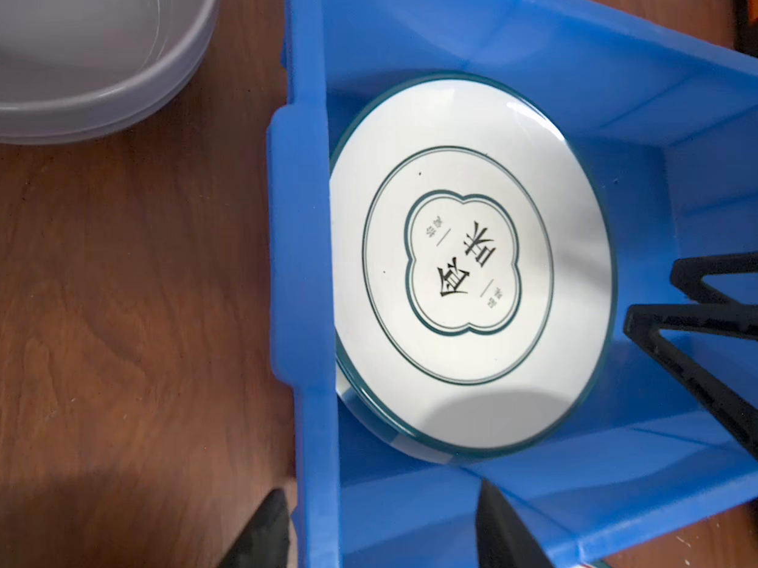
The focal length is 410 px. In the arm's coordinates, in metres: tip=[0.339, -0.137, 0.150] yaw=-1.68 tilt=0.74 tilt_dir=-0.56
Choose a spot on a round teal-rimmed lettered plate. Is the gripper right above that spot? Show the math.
Round teal-rimmed lettered plate: at (474, 258)
Going straight down, the gripper lands at: (333, 464)
Offset right in the picture ≈ 0.101 m
Offset up in the picture ≈ 0.085 m
Picture right, in the arm's axes = (cos(yaw), sin(yaw)) = (cos(-1.68), sin(-1.68)) = (-0.109, -0.994)
Picture up, in the arm's axes = (-sin(yaw), cos(yaw)) = (0.994, -0.109)
Move = offset right × picture right + offset up × picture up = 0.101 × (-0.109, -0.994) + 0.085 × (0.994, -0.109) = (0.073, -0.110) m
Goal = tip + move = (0.339, -0.137) + (0.073, -0.110) = (0.412, -0.247) m
Distance to move = √(0.073² + (-0.110)²) = 0.132 m
Lined up (within 0.02 m)? 0.132 ≥ 0.02, so no
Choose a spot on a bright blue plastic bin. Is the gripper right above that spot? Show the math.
Bright blue plastic bin: at (685, 124)
Going straight down, the gripper lands at: (333, 464)
Offset right in the picture ≈ 0.301 m
Offset up in the picture ≈ 0.203 m
Picture right, in the arm's axes = (cos(yaw), sin(yaw)) = (cos(-1.68), sin(-1.68)) = (-0.109, -0.994)
Picture up, in the arm's axes = (-sin(yaw), cos(yaw)) = (0.994, -0.109)
Move = offset right × picture right + offset up × picture up = 0.301 × (-0.109, -0.994) + 0.203 × (0.994, -0.109) = (0.169, -0.321) m
Goal = tip + move = (0.339, -0.137) + (0.169, -0.321) = (0.508, -0.458) m
Distance to move = √(0.169² + (-0.321)²) = 0.363 m
Lined up (within 0.02 m)? 0.363 ≥ 0.02, so no
